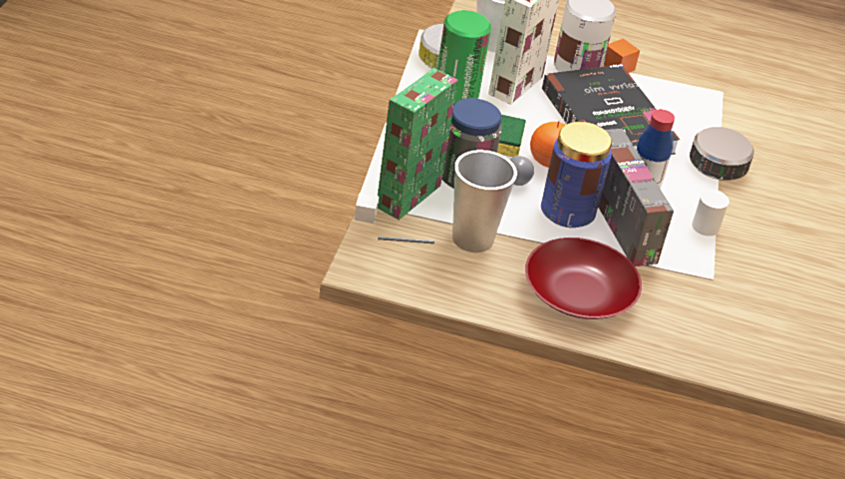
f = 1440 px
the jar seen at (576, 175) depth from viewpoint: 1.8 meters
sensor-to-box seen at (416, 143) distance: 1.8 meters
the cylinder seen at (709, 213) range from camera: 1.9 meters
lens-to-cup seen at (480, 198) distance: 1.7 meters
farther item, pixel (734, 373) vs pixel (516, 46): Pixel (516, 46)
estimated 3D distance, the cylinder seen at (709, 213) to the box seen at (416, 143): 0.4 meters
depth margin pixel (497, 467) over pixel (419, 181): 0.6 meters
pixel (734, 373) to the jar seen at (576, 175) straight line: 0.3 meters
